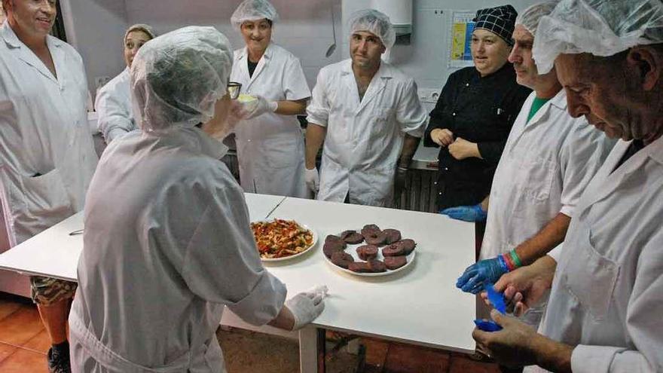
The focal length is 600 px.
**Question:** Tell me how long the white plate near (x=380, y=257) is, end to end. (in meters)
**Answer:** 0.29 meters

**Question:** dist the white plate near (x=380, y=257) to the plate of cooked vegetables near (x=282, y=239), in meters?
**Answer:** 0.34 meters

